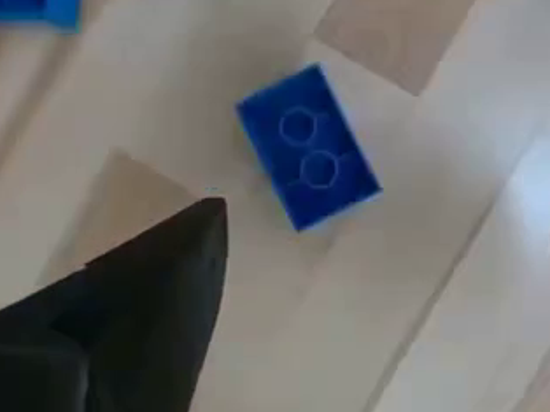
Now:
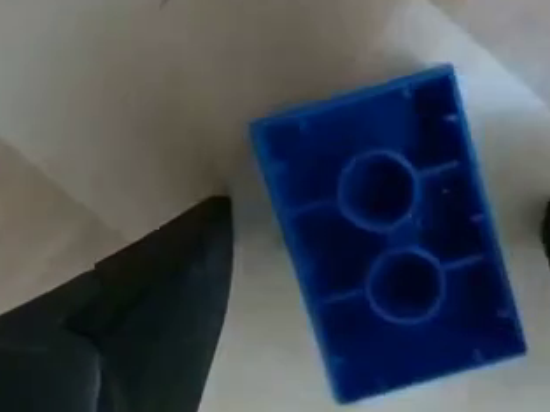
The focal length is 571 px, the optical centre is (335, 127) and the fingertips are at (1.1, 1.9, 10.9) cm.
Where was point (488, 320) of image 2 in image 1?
[363, 183]
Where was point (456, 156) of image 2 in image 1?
[331, 105]
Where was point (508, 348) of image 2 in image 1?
[373, 189]
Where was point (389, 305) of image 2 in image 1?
[312, 180]
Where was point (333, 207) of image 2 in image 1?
[279, 137]
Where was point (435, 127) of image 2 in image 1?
[318, 93]
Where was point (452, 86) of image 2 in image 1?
[320, 71]
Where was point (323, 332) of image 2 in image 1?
[285, 199]
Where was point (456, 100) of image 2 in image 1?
[323, 78]
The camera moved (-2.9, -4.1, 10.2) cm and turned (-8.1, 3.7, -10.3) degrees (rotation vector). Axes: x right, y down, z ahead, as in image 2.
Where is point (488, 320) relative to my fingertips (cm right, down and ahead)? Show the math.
In image 1: (363, 183)
Lens distortion: small
Without the rotation = (363, 183) rotated by (8.1, -3.7, 10.3) degrees = (323, 103)
Disparity in y = 103 - 320 = -217 px
Pixels from centre = 103 - 127 = -24 px
Depth = (focal length * move down - pixels from centre * move ahead) / disparity = (571 * (-4.1) - (-24) * 10.2) / (-217) = (-2341.1 - (-244.8)) / (-217) = -2096.3 / (-217) = 9.7 cm
Right of the camera = (x - centre x) * depth / focal length = (488 - 335) * 9.7 / 571 = 2.6 cm
Down from the camera = (y - centre y) * depth / focal length = (320 - 127) * 9.7 / 571 = 3.3 cm
From the fingertips = (right, down, depth) - fingertips = (2.6, 3.3, 9.7) - (1.1, 1.9, 10.9) = (1.5, 1.4, -1.2) cm
Would the fingertips close on that exact spot? yes
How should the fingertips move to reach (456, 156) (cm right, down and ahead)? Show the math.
In image 1: (331, 105)
Lens distortion: small
Without the rotation = (331, 105) rotated by (8.1, -3.7, 10.3) degrees = (305, 20)
Disparity in x = 305 - 456 = -151 px
Pixels from centre = 305 - 335 = -30 px
Depth = (focal length * move right - pixels from centre * move ahead) / disparity = (571 * (-2.9) - (-30) * 10.2) / (-151) = (-1655.9 - (-306)) / (-151) = -1349.9 / (-151) = 8.9 cm
Right of the camera = (x - centre x) * depth / focal length = (456 - 335) * 8.9 / 571 = 1.9 cm
Down from the camera = (y - centre y) * depth / focal length = (156 - 127) * 8.9 / 571 = 0.5 cm
From the fingertips = (right, down, depth) - fingertips = (1.9, 0.5, 8.9) - (1.1, 1.9, 10.9) = (0.8, -1.4, -2.0) cm
Would the fingertips close on that exact spot? no
